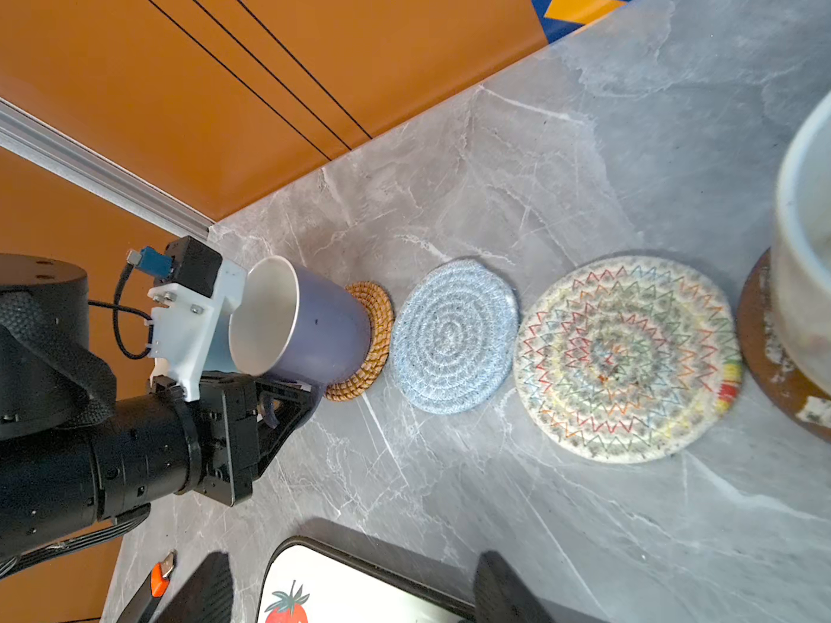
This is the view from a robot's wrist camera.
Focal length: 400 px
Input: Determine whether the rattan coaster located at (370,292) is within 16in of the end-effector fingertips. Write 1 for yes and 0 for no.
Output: 1
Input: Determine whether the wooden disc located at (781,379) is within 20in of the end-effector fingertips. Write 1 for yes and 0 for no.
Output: 1
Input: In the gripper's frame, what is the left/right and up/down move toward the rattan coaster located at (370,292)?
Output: right: 0.6in, then down: 1.5in
